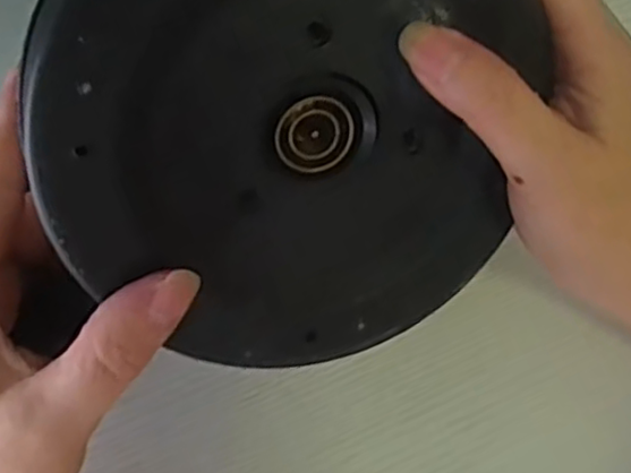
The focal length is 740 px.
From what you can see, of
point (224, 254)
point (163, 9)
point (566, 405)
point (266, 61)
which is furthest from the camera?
point (566, 405)

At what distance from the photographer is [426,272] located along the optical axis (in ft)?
0.791

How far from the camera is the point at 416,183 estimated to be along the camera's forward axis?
0.231m

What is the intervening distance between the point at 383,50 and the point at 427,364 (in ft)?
0.493

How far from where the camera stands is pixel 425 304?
245 millimetres

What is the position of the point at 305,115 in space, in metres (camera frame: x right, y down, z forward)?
(-0.003, -0.035, 0.214)

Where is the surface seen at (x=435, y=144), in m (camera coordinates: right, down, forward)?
(0.038, -0.029, 0.227)

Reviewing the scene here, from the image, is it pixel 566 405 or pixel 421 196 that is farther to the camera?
pixel 566 405

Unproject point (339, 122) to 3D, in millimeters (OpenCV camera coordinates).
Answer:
(7, -34, 217)

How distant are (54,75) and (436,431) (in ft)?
0.665

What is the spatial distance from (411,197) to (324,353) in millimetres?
57

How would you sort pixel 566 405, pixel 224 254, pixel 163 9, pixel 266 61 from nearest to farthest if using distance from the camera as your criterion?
1. pixel 163 9
2. pixel 266 61
3. pixel 224 254
4. pixel 566 405

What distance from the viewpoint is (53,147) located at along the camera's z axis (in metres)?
0.183

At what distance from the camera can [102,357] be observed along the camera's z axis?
0.657 feet

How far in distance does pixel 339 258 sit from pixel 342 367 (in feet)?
0.300

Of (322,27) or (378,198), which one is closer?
(322,27)

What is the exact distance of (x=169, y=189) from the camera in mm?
203

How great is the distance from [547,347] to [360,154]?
13.9 cm

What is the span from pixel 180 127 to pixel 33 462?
0.320ft

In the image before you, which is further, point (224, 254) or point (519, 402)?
point (519, 402)

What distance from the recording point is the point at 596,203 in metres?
0.209

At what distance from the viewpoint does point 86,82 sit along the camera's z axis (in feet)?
0.585

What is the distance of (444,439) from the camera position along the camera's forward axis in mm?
299
